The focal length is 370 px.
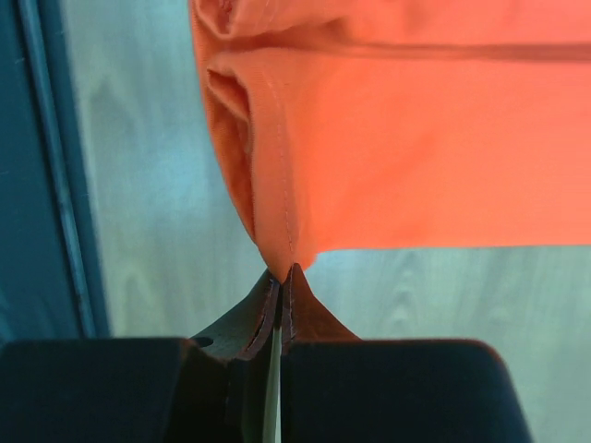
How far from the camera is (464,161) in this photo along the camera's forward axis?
205 millimetres

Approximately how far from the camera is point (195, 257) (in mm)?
216

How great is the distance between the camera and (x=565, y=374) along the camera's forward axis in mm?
271

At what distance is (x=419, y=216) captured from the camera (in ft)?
0.705

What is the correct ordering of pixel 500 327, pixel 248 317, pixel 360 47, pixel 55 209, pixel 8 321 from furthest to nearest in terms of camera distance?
pixel 500 327, pixel 8 321, pixel 55 209, pixel 360 47, pixel 248 317

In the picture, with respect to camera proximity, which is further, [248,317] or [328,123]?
[328,123]

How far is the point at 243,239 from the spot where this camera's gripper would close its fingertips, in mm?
71

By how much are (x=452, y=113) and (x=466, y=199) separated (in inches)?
2.06

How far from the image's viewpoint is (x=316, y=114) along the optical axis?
18.7 cm

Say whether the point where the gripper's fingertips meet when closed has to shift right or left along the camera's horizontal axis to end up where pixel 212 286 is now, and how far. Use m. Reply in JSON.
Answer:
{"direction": "left", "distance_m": 0.047}

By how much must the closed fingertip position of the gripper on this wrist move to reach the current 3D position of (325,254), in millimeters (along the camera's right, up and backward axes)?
(22, 1, -71)

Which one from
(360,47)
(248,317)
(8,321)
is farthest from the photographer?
(8,321)

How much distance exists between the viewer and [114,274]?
8.53 inches

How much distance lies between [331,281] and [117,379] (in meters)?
0.201

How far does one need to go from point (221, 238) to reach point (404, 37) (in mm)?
144

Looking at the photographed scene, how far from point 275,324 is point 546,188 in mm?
203

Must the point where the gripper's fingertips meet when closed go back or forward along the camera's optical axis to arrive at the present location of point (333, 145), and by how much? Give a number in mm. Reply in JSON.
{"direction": "forward", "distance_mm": 45}

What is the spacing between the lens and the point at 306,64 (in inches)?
6.90

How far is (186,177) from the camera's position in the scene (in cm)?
19.9

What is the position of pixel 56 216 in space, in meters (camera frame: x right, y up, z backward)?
(-0.133, 0.004, -0.200)

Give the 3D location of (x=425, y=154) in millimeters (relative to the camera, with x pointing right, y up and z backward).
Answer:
(71, 38, -201)

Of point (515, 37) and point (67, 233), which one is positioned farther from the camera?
point (67, 233)

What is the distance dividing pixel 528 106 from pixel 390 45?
0.085 m

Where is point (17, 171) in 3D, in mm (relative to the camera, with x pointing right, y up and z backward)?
(-147, 28, -189)

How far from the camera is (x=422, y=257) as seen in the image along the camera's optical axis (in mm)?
226

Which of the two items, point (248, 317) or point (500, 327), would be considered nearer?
point (248, 317)

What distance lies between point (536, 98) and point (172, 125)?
0.194 meters
